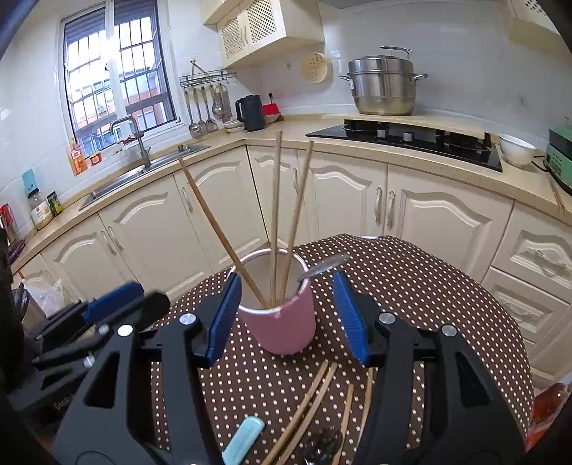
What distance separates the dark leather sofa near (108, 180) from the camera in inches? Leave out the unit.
Not visible
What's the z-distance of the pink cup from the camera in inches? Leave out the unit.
7.2
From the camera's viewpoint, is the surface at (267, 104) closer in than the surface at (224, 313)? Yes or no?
No
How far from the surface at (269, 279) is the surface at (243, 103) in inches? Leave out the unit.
50.3
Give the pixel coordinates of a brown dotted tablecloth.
(410, 286)
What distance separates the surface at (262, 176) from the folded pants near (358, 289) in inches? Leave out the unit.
No folded pants visible
